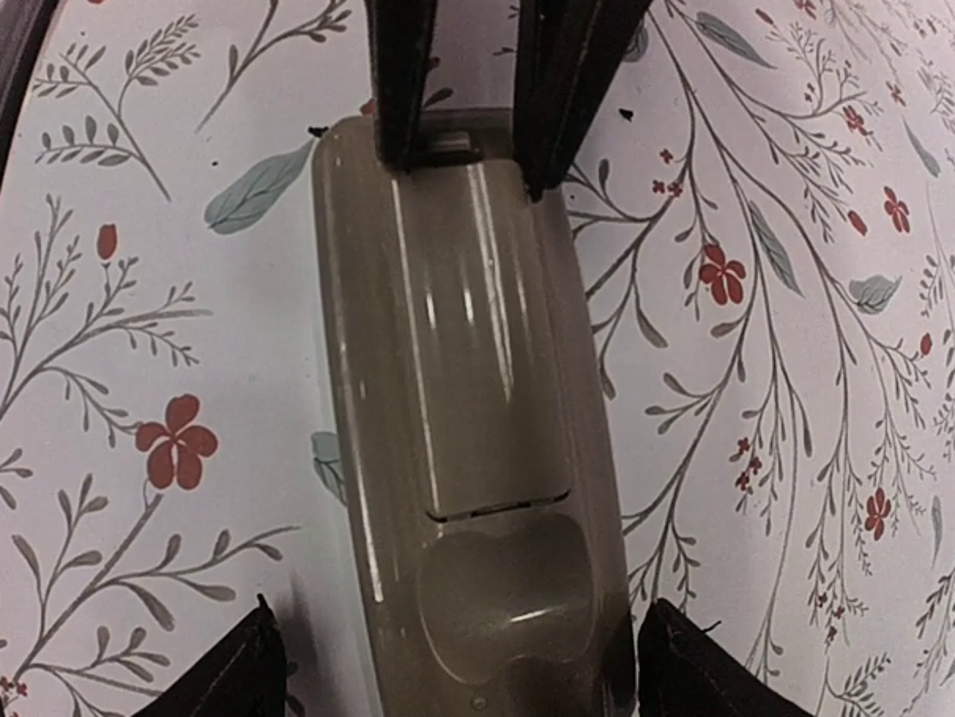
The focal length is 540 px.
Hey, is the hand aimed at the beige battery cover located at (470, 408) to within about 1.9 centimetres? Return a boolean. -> false
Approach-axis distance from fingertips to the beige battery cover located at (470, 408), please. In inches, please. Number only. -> 0.4
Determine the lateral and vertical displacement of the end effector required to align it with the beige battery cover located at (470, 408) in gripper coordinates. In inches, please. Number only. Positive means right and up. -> [0.1, 1.8]
